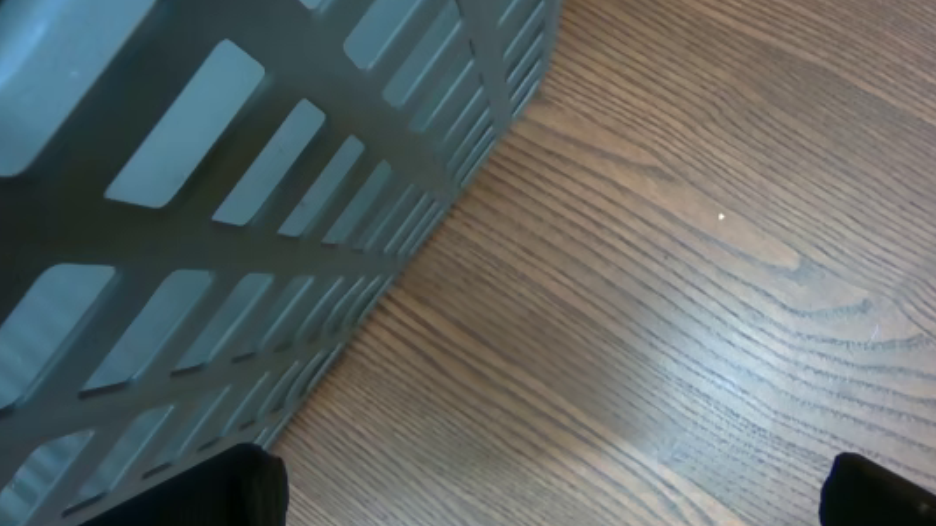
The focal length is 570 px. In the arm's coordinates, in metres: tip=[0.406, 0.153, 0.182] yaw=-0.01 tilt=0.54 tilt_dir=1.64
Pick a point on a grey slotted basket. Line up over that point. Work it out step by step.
Grey slotted basket: at (177, 290)
Where the gripper would land: (562, 378)
Error right in the picture ≈ -0.075 m
Error up in the picture ≈ 0.032 m
Picture right, in the arm's axes = (cos(yaw), sin(yaw)) = (cos(-0.01), sin(-0.01)) = (1.000, -0.010)
Picture up, in the arm's axes = (-sin(yaw), cos(yaw)) = (0.010, 1.000)
Move = error right * picture right + error up * picture up = -0.075 * (1.000, -0.010) + 0.032 * (0.010, 1.000) = (-0.075, 0.033) m
Goal = tip + move = (0.406, 0.153) + (-0.075, 0.033) = (0.331, 0.186) m
Distance to move = sqrt((-0.075)^2 + 0.033^2) = 0.082 m
Lined up already (within 0.02 m)? 0.082 >= 0.02, so no
